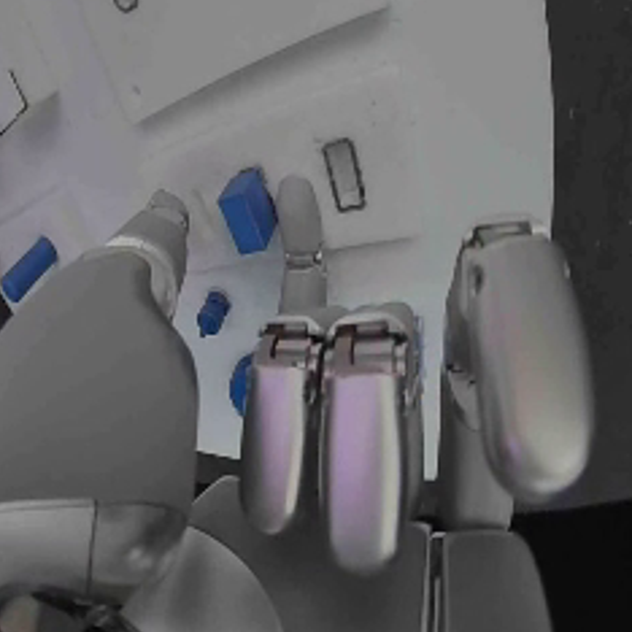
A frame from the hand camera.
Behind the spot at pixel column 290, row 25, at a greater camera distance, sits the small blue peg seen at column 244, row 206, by 2 cm.
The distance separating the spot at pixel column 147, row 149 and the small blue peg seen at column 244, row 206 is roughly 6 cm.
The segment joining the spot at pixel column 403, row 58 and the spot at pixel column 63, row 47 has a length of 15 cm.
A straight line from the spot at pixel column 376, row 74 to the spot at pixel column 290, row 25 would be 3 cm long.
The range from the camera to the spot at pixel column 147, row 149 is 15 cm.
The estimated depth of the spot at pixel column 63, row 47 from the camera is 12 cm.
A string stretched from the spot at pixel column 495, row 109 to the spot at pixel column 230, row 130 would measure 10 cm.
